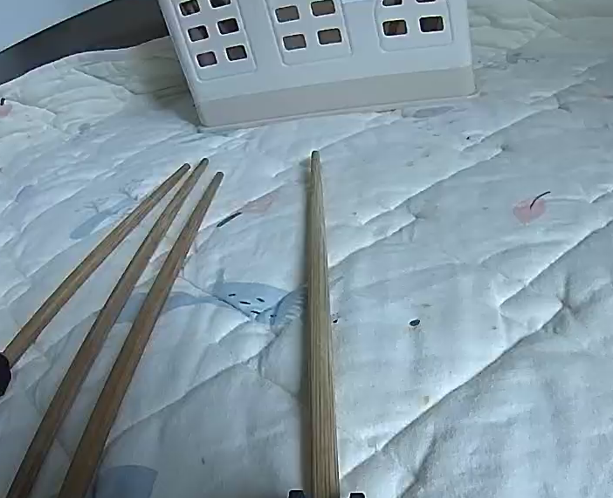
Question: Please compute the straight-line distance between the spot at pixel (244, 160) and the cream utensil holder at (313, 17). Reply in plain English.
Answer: The vector from the spot at pixel (244, 160) to the cream utensil holder at (313, 17) has a length of 3.9 in.

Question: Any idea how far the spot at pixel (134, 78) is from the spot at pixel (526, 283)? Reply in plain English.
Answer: As the crow flies, the spot at pixel (134, 78) to the spot at pixel (526, 283) is 17.1 in.

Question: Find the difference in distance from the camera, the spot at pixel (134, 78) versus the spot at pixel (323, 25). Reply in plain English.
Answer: Relative to the camera, the spot at pixel (134, 78) is deeper than the spot at pixel (323, 25) by 6.9 in.

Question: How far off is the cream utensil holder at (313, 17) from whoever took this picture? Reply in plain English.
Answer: The camera is separated from the cream utensil holder at (313, 17) by 12.2 in.

